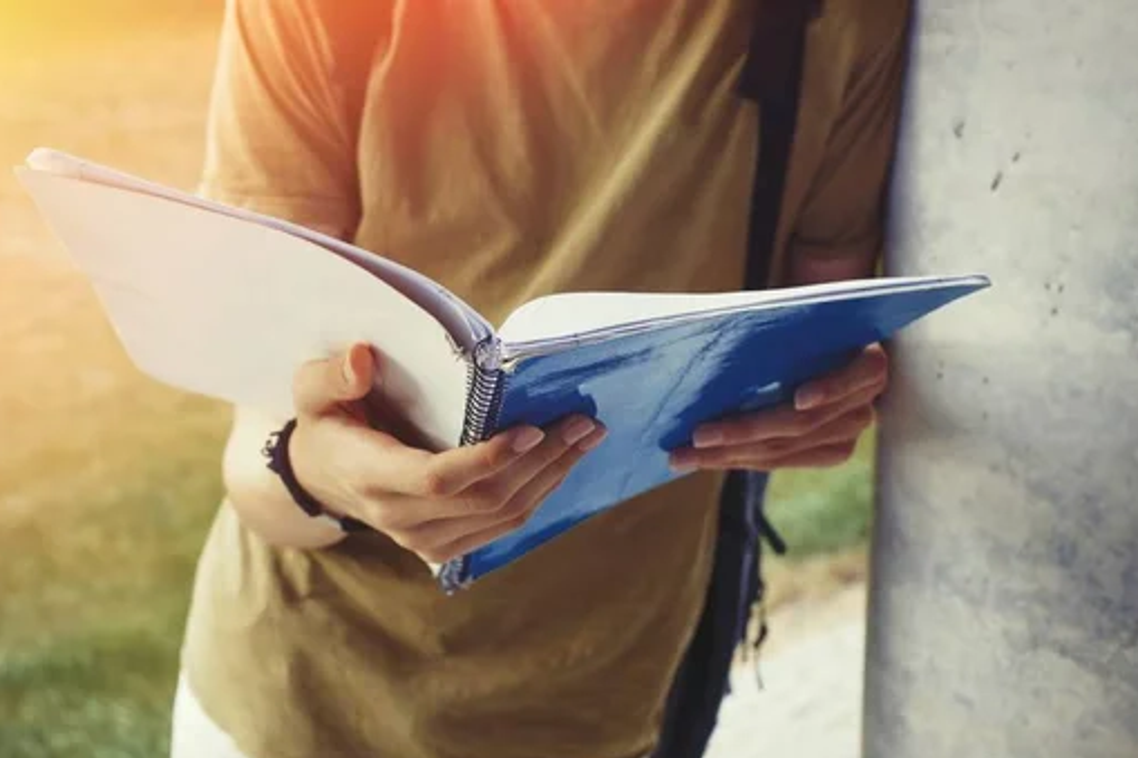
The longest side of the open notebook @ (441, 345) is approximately 391 mm.
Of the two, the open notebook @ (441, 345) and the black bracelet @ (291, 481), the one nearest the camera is the open notebook.
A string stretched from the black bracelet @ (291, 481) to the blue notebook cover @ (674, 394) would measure 206 mm.
